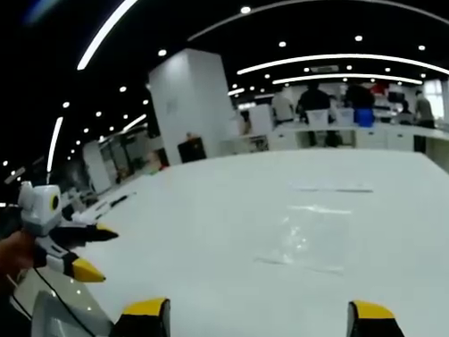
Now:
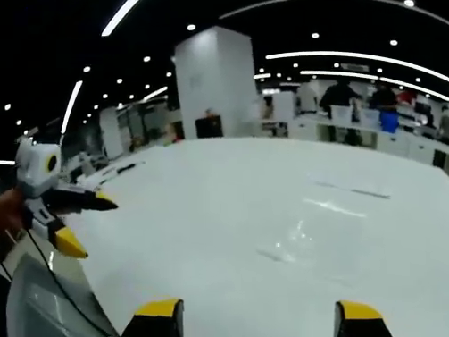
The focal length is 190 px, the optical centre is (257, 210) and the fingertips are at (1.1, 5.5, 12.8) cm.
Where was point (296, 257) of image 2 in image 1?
[292, 259]
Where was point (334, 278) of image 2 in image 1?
[330, 272]
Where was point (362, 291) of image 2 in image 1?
[360, 281]
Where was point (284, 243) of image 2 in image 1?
[278, 249]
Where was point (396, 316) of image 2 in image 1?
[398, 301]
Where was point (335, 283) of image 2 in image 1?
[331, 276]
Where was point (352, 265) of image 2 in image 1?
[345, 258]
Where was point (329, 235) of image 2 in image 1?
[320, 234]
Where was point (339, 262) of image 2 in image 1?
[333, 257]
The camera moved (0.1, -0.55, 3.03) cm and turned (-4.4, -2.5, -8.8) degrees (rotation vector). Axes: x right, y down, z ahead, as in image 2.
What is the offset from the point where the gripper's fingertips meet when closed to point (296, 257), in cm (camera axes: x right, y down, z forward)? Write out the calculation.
Same point in image 1: (292, 259)
Lens distortion: small
With the camera's turn undone = (292, 259) rotated by (4.4, 2.5, 8.8) degrees = (293, 249)
Parallax in y = 249 − 257 = -8 px, too small to triangulate
Depth by eye ≈ 30.2 cm
Right of the camera ≈ 6.5 cm
Down from the camera ≈ 7.9 cm
Offset = (right, down, depth) − fingertips = (6.5, 7.9, 30.2) − (1.1, 5.5, 12.8) = (5.4, 2.4, 17.4) cm
Between the fingers? no
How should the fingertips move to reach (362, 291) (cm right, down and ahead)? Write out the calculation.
Same point in image 1: (360, 281)
Lens distortion: too large to triangulate
Depth by eye ≈ 22.6 cm
Right of the camera ≈ 15.4 cm
Down from the camera ≈ 11.9 cm
Offset = (right, down, depth) − fingertips = (15.4, 11.9, 22.6) − (1.1, 5.5, 12.8) = (14.3, 6.4, 9.8) cm
Between the fingers? no
